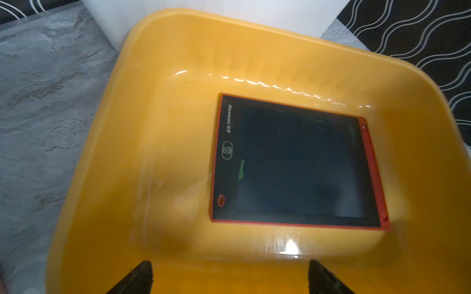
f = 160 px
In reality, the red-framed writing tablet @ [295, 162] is 0.126 meters wide.
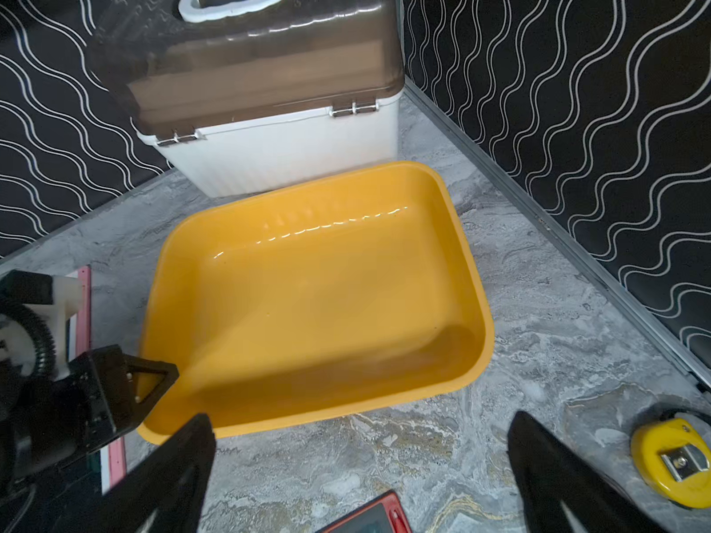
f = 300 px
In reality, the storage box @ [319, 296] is 0.259 meters wide.
